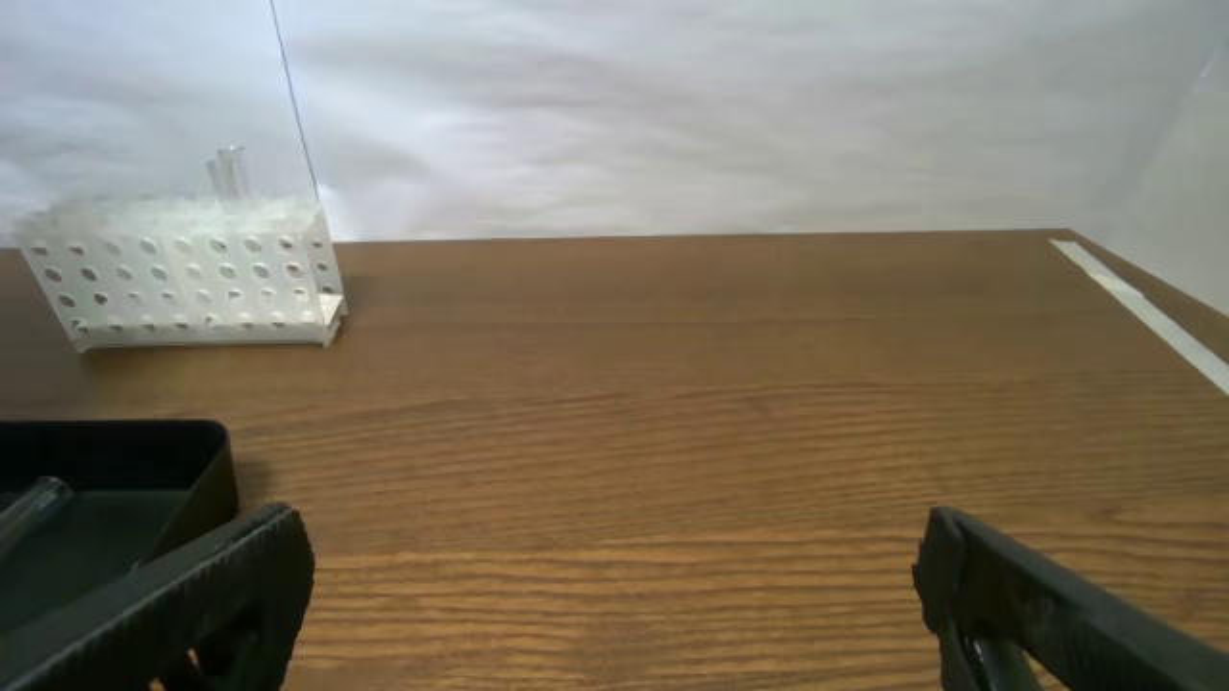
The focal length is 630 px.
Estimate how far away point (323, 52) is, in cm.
52.5
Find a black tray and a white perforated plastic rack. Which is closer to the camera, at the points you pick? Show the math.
Black tray: at (146, 471), depth ≈ 33.2 cm
White perforated plastic rack: at (168, 271), depth ≈ 42.6 cm
Comparison: 33.2 < 42.6
Answer: black tray
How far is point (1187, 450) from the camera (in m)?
0.373
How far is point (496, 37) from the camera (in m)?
0.527
